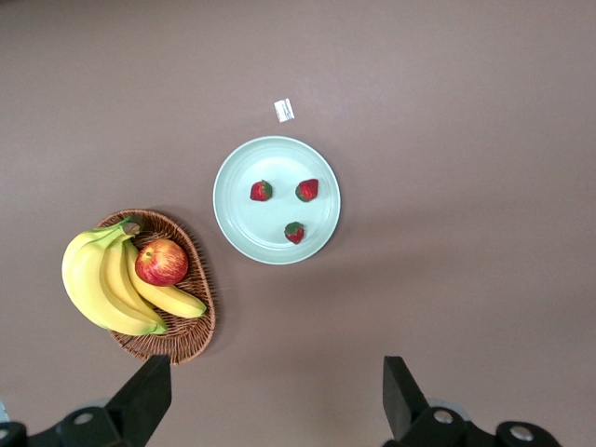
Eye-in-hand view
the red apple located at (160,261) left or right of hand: left
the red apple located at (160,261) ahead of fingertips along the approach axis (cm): 38
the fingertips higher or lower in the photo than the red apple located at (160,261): lower
